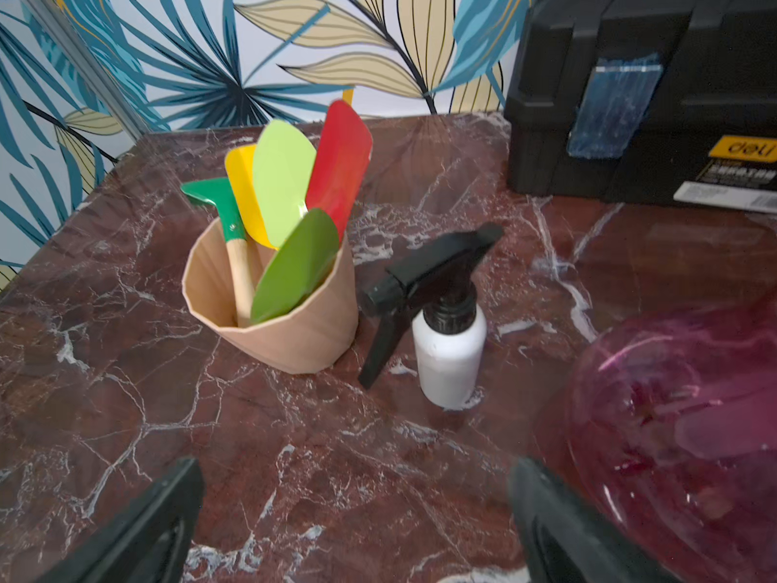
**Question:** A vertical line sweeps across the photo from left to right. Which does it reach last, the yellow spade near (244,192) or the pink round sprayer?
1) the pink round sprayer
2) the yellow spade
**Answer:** 1

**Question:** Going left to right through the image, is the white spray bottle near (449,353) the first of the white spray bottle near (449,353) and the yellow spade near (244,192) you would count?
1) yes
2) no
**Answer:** 2

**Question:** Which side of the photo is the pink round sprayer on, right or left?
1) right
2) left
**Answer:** 1

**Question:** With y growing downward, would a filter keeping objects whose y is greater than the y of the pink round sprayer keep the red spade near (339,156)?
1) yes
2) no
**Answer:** 2

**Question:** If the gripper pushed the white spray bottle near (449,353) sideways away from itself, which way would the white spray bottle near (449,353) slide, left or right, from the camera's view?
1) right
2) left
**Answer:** 1

